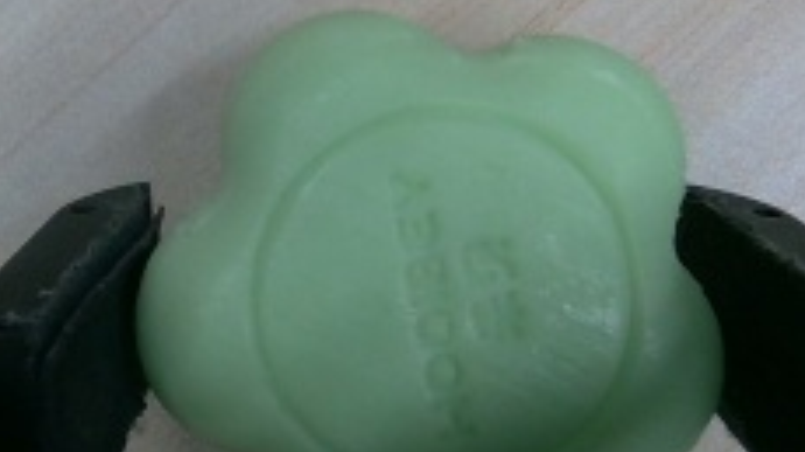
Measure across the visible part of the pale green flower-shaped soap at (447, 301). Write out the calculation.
True size: about 5.6 cm
Opposite edges: (141, 301), (701, 301)
Size in pixels = 701 - 141 = 560 px
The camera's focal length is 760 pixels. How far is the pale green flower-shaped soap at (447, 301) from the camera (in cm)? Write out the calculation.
Depth = focal length * true size / size in pixels = 760 * 5.6 / 560 = 7.6 cm
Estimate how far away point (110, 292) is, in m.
0.076
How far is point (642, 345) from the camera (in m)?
0.072
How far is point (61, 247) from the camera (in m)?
0.077
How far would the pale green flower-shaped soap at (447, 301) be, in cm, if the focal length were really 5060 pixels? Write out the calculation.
Depth = focal length * true size / size in pixels = 5060 * 5.6 / 560 = 50.6 cm
